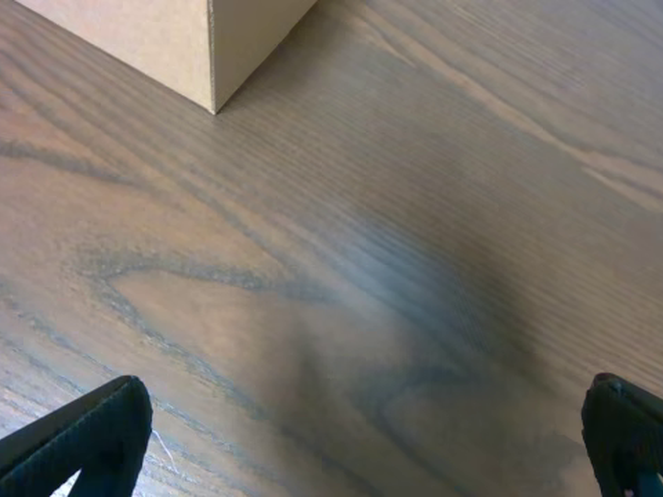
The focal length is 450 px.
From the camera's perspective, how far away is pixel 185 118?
25.5 centimetres

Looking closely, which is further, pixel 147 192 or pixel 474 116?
pixel 474 116

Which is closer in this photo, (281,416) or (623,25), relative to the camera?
(281,416)

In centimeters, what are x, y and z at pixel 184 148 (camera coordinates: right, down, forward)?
(-7.9, -5.4, 24.7)

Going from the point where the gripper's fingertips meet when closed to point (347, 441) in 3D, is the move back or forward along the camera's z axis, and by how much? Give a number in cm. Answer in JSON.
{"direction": "forward", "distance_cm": 11.0}

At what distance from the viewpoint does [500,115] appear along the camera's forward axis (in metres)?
0.308

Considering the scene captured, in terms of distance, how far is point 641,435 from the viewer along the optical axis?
7.0 centimetres

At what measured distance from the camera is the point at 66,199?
223 mm

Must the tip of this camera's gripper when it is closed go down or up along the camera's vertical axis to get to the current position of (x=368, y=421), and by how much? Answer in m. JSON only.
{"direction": "down", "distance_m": 0.047}

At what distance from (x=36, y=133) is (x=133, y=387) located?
195 millimetres

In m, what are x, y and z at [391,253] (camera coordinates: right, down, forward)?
(0.034, 0.003, 0.247)

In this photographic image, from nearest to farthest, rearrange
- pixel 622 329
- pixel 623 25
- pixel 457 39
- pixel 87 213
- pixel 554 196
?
1. pixel 87 213
2. pixel 622 329
3. pixel 554 196
4. pixel 457 39
5. pixel 623 25

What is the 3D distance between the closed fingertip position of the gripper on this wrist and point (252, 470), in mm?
122

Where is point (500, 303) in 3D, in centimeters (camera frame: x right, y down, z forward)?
(9.7, 3.1, 24.9)

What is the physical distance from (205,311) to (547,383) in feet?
0.601

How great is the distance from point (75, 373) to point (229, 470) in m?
0.077

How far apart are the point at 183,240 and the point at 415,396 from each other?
0.454ft

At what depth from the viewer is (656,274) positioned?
0.922 ft

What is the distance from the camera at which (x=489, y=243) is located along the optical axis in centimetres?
26.3

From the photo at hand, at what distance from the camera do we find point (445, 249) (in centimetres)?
25.6

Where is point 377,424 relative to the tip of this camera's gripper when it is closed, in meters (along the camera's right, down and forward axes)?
(0.016, 0.049, 0.116)

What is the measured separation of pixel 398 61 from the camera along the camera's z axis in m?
0.307

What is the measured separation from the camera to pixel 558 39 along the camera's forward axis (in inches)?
14.09

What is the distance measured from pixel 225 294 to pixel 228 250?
0.076ft

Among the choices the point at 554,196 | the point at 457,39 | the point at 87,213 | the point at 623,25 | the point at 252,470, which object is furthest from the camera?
the point at 623,25

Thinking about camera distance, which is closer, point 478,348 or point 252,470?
point 252,470

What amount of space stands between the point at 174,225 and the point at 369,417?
0.134 meters
